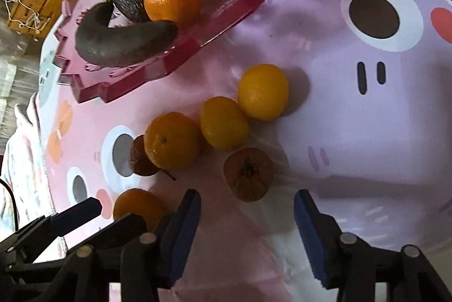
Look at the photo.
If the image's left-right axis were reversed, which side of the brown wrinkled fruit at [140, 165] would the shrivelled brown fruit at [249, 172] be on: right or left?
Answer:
left
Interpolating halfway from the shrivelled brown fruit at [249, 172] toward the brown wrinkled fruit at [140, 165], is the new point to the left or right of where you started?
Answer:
left
